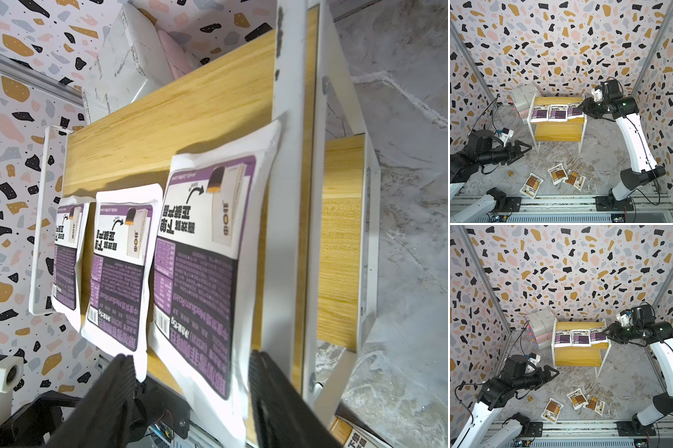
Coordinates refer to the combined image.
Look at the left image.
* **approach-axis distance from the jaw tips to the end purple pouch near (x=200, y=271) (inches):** 1.4
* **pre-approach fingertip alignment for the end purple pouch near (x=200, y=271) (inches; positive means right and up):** (0.1, 0.5)
